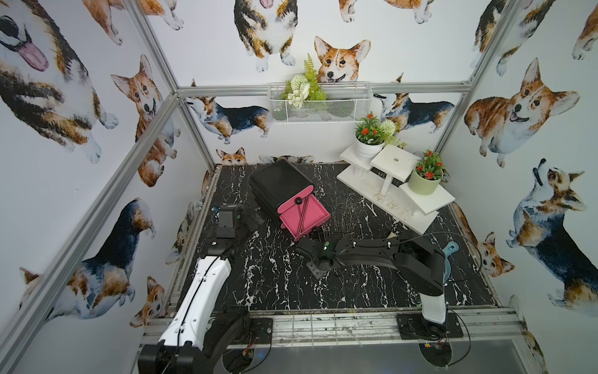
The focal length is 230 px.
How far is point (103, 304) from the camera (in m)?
0.609
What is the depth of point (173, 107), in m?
0.906
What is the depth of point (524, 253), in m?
0.745
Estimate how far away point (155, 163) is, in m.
0.814
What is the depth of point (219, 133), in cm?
112.2
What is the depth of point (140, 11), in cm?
73.3
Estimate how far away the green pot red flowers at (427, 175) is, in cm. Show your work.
True size: about 10.8 cm
Edges: (415, 165), (439, 185)
Size in pixels = sqrt((439 - 415)^2 + (185 - 165)^2) = 31 px
Distance = focal length * true size / size in pixels = 230 * 10.8 / 31 = 80.1 cm
